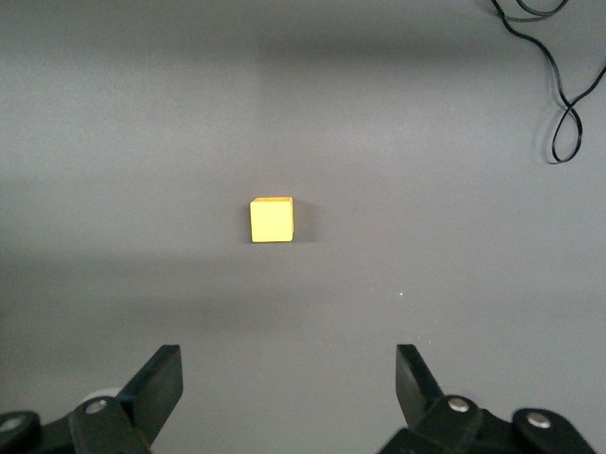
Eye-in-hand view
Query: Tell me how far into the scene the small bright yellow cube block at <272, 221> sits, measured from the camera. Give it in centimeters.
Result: 45 centimeters
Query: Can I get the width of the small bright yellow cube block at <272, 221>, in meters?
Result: 0.05 meters
